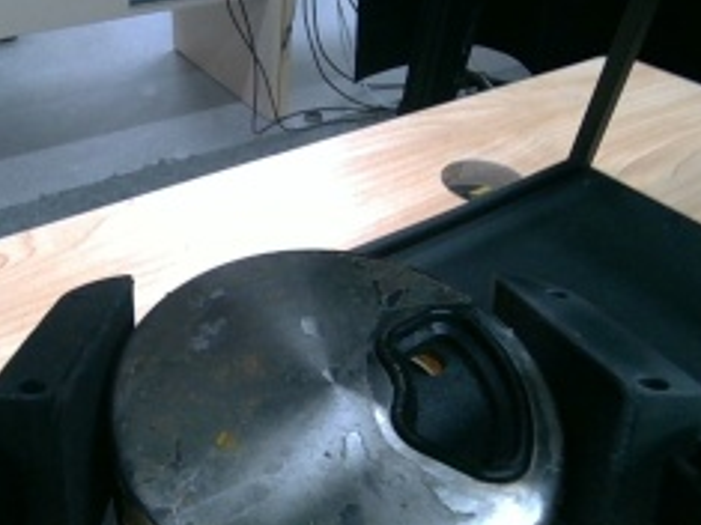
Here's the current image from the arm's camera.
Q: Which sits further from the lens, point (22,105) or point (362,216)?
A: point (22,105)
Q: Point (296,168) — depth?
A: 40.1 cm
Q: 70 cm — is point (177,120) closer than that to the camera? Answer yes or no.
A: no
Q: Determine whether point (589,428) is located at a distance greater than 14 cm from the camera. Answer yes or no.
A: no
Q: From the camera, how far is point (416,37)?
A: 138.3 cm
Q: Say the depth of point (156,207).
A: 35.0 cm
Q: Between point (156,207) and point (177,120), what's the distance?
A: 156.7 cm
